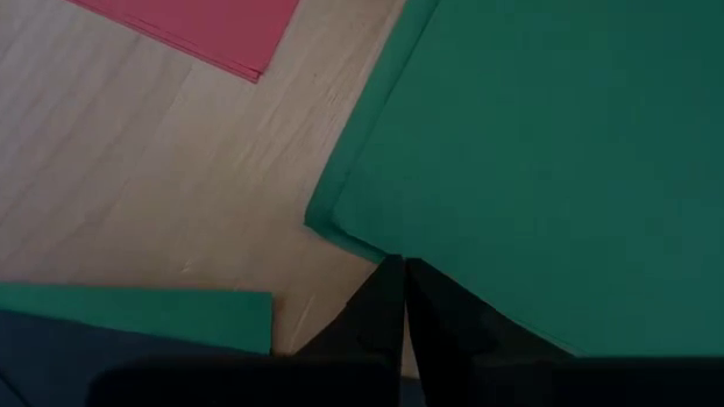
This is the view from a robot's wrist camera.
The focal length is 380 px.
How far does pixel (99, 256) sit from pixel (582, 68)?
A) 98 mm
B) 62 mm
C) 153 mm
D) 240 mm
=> C
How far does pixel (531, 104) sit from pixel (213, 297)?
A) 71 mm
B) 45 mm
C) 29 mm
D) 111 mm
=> D
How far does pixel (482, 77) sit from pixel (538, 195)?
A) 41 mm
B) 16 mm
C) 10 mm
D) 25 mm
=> A
